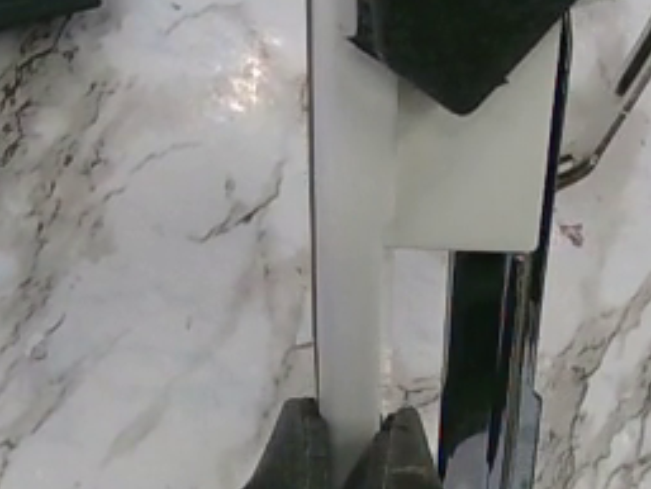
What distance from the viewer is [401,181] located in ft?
0.373

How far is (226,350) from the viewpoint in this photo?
267 mm

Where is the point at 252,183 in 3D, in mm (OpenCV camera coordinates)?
(-20, -16, 279)

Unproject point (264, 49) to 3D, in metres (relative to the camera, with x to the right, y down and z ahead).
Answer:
(-0.017, -0.055, 0.289)

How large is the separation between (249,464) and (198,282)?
0.165 feet

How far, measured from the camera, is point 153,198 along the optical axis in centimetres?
27.2

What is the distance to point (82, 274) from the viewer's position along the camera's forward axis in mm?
264

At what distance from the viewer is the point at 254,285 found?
273 mm

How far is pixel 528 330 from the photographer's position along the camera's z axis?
0.423ft

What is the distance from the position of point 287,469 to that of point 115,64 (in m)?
0.187

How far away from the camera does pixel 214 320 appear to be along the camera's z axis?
268 millimetres

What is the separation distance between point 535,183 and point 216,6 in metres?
0.194

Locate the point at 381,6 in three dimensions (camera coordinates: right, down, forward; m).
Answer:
(0.005, -0.023, 0.096)

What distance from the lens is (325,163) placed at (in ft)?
0.371

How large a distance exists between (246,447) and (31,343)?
0.061 metres

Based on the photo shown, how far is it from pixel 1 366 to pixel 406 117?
0.577ft

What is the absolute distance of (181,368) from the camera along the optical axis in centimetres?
26.3

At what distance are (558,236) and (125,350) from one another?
0.130 m
